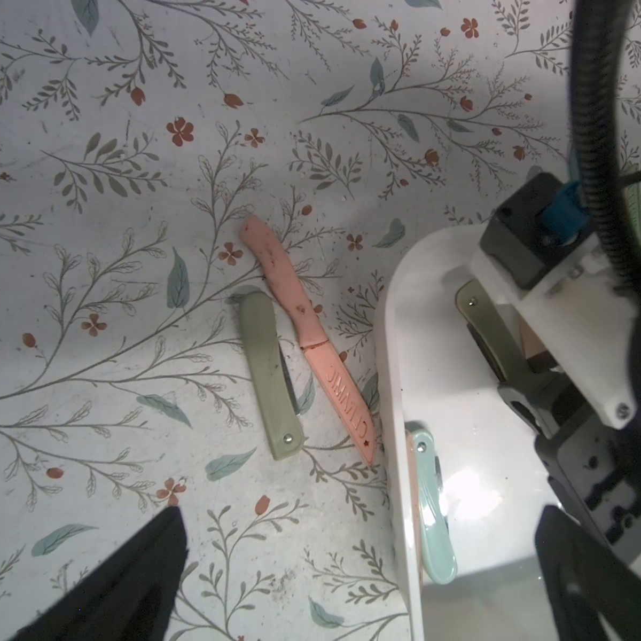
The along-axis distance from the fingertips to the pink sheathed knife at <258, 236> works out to 6.5 in.
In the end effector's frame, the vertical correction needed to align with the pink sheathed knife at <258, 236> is 1.1 in up.
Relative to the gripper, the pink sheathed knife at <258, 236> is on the left.
